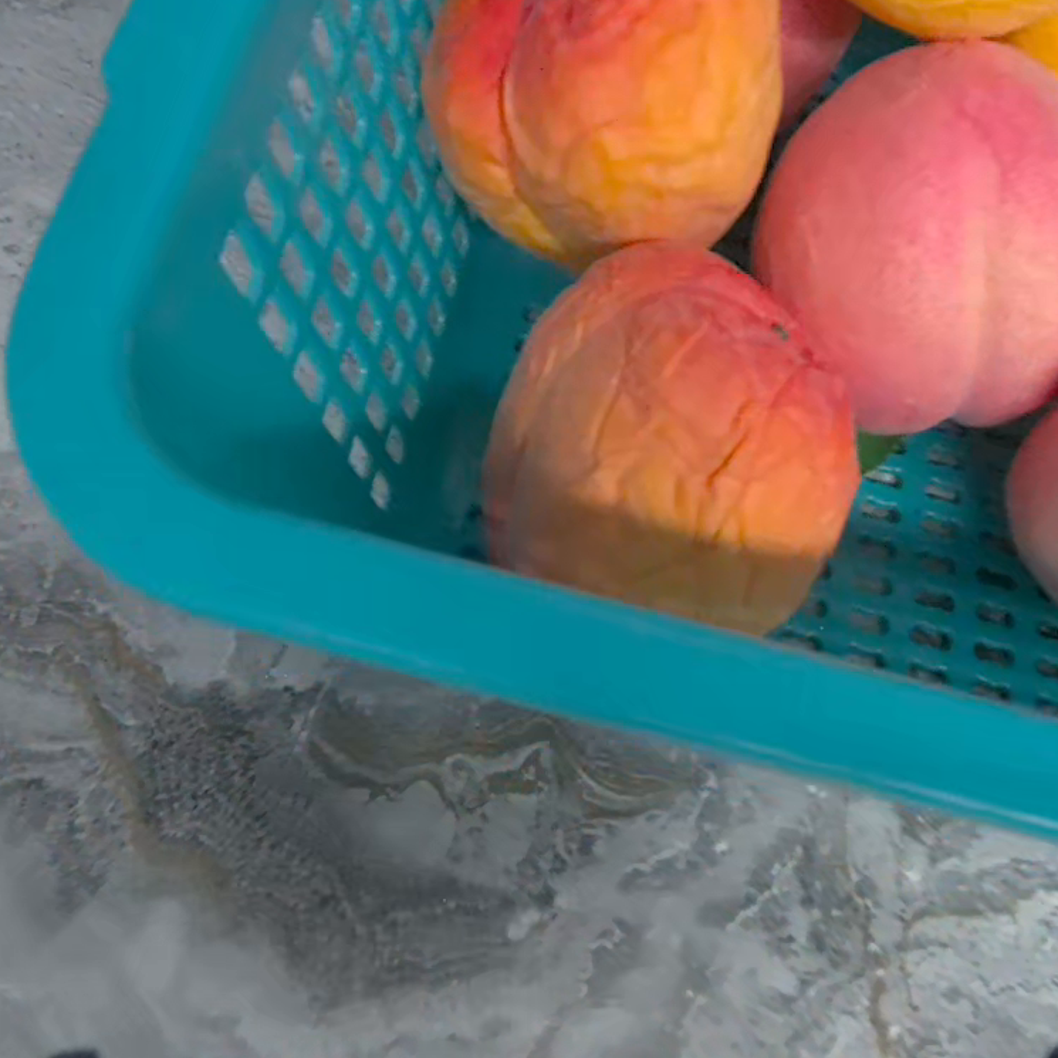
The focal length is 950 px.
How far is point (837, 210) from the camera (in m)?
0.186
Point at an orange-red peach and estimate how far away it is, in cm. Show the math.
Location: (671, 446)
Opposite edges: (509, 383), (856, 481)
Apparent size = √((856 - 509)² + (481 - 383)²) = 361 px
Physical size ≈ 6.4 cm
Depth = focal length · physical size / apparent size = 950 · 6.4 / 361 = 16.8 cm
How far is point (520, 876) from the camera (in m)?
0.200
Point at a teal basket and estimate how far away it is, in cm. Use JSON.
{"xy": [274, 315], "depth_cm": 15.5}
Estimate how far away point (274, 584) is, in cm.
10.7
